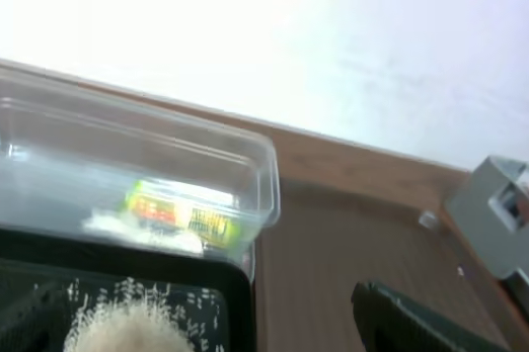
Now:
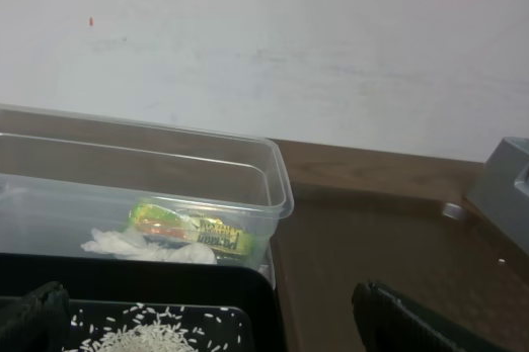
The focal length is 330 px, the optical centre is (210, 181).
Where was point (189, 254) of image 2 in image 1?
[178, 242]
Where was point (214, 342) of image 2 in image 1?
[193, 320]
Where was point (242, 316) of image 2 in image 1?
[221, 299]
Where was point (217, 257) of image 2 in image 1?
[204, 247]
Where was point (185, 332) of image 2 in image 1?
[169, 308]
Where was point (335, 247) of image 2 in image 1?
[314, 243]
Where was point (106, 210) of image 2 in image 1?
[107, 196]
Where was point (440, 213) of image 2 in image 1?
[416, 222]
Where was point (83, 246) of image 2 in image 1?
[82, 221]
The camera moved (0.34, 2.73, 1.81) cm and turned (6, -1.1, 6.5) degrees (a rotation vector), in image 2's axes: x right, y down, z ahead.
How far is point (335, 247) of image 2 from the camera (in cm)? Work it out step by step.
Same point in image 1: (314, 243)
Lens distortion: small
With the camera's turn undone = (314, 243) rotated by (-6, 1.1, -6.5) degrees = (332, 267)
Shift in y = 267 - 247 = 20 px
Pixels from centre = 267 - 181 = 86 px
Depth = (focal length · move down - pixels from centre · move ahead) / shift = (330 · 2.73 - 86 · 1.81) / 20 = (900.9 - 155.66) / 20 = 745.24 / 20 = 37.3 cm
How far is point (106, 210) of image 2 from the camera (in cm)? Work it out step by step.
Same point in image 1: (107, 196)
Lens distortion: small
With the camera's turn undone = (107, 196) rotated by (-6, 1.1, -6.5) degrees = (117, 242)
Shift in y = 242 - 210 = 32 px
Pixels from centre = 242 - 181 = 61 px
Depth = (focal length · move down - pixels from centre · move ahead) / shift = (330 · 2.73 - 61 · 1.81) / 32 = (900.9 - 110.41) / 32 = 790.49 / 32 = 24.7 cm
